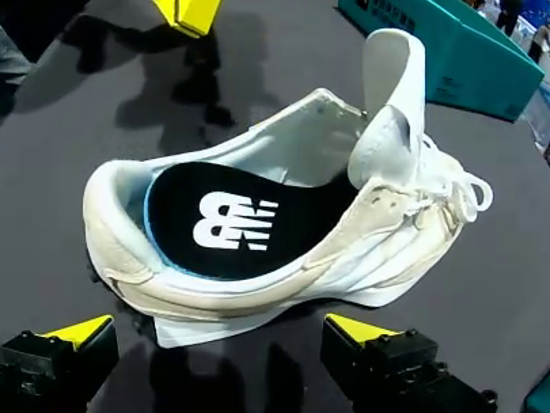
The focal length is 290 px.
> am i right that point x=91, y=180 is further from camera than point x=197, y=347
Nope.
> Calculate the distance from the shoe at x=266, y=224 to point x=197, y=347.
~9.8 cm.
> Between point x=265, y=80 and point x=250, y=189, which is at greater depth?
Point x=265, y=80.
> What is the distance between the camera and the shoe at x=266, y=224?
~14.2 cm.
